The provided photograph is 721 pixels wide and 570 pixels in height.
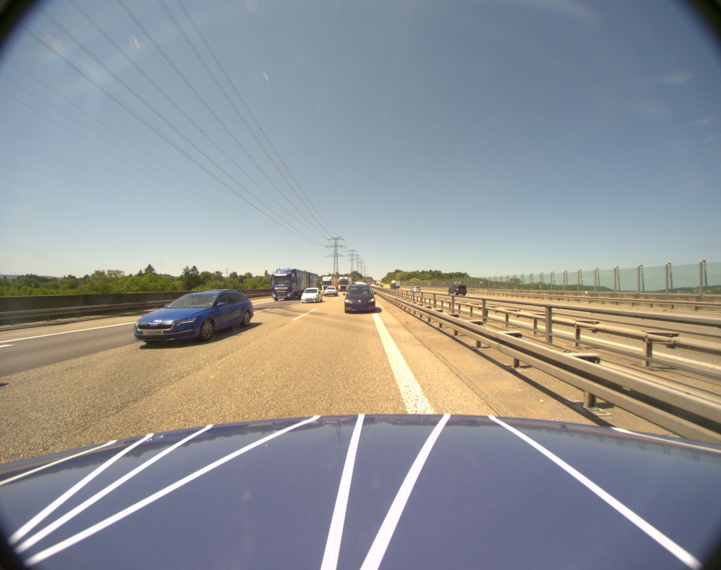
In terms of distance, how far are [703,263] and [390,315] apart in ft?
75.5

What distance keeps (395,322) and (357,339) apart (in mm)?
3557

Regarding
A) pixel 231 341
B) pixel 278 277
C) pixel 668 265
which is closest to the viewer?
pixel 231 341

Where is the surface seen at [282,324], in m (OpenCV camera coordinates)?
(-3.55, 1.66, 11.34)

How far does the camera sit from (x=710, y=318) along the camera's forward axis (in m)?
14.9

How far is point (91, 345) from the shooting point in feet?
26.3

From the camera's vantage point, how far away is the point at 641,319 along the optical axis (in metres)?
13.5

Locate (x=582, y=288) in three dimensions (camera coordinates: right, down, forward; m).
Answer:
(24.12, 0.04, 27.73)

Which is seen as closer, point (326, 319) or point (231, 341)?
point (231, 341)

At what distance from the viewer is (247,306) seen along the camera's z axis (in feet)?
34.1

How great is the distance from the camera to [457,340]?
6.49 metres

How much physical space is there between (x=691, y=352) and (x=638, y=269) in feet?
87.9

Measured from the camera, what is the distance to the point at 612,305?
75.7ft

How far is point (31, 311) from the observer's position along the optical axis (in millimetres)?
12764

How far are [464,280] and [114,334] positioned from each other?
197ft

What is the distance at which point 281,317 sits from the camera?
1390 centimetres

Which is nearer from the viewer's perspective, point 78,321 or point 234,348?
point 234,348

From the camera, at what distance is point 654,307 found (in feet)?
65.7

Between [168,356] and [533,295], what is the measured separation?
38.9 meters

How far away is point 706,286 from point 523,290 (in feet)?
65.1

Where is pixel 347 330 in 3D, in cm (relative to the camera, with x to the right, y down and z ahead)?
(-54, 159, 948)

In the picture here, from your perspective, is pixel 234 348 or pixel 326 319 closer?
pixel 234 348

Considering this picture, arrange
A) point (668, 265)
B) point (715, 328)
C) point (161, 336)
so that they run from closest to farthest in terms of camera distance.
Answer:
1. point (161, 336)
2. point (715, 328)
3. point (668, 265)
